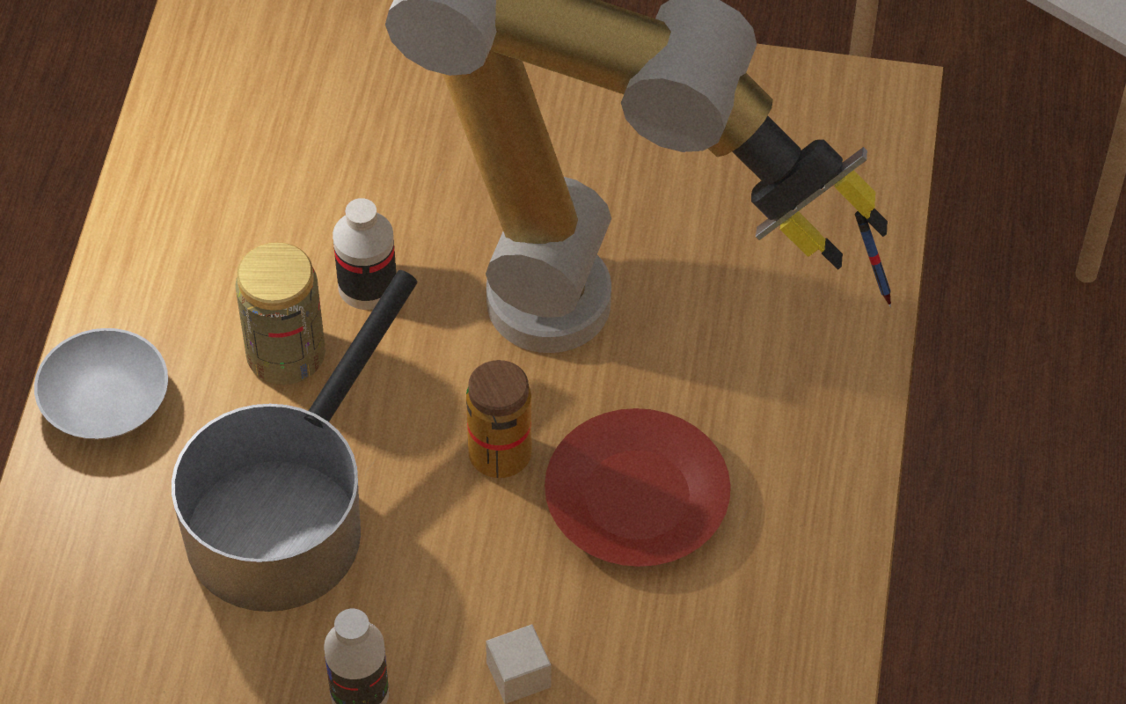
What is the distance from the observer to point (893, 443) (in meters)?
2.646

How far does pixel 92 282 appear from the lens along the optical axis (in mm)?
2750

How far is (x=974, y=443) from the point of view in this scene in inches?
134.90

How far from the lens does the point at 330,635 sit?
240.8 cm

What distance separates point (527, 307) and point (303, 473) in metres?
0.270

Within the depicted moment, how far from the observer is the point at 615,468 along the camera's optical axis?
2623 mm

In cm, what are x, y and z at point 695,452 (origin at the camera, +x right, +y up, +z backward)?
(12.6, -9.6, -262.3)

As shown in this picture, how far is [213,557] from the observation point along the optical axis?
2.475 metres

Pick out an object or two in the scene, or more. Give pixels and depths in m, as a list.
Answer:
- cube (518, 663): 2.456 m

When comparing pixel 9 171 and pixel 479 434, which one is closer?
pixel 479 434

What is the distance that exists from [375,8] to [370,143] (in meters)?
0.186

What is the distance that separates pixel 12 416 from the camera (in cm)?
344.1

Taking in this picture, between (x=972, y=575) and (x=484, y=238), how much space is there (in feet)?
2.868

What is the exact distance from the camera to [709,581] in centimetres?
255.8

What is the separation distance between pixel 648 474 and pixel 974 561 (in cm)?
83.5

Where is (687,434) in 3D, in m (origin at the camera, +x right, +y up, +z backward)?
(0.119, -0.079, -2.631)

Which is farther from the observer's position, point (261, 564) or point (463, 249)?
point (463, 249)

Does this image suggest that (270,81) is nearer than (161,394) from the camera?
No
